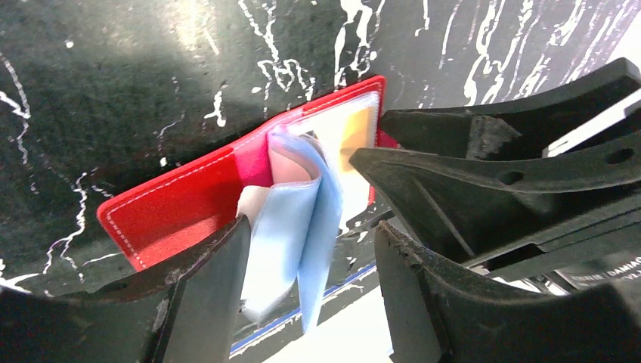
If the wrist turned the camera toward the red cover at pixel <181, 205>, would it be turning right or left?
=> Left
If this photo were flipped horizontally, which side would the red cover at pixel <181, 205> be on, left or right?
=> Right
